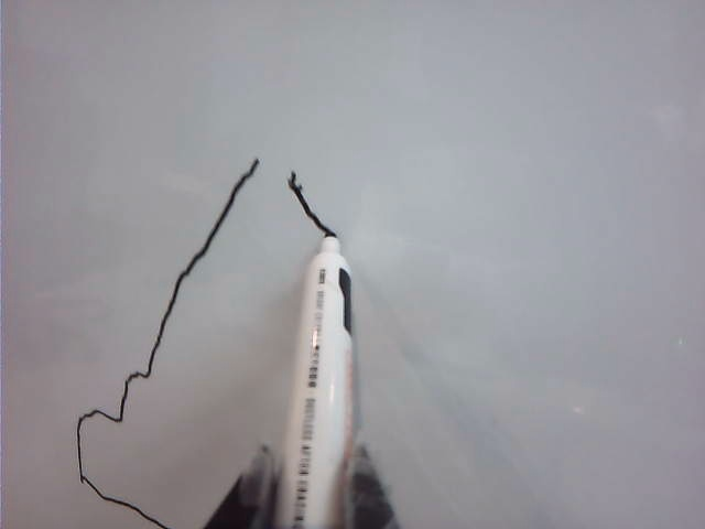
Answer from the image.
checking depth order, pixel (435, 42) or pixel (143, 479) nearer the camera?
That would be pixel (435, 42).
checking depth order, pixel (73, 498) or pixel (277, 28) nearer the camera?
That would be pixel (277, 28).
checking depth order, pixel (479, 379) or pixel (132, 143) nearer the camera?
That would be pixel (479, 379).
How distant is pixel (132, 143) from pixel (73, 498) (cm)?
My estimate is 23 centimetres.
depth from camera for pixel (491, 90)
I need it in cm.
Depth: 15 centimetres.
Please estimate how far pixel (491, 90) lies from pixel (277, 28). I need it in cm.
About 8 centimetres, straight-line.
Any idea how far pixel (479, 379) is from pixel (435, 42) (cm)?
Straight line: 11 centimetres.
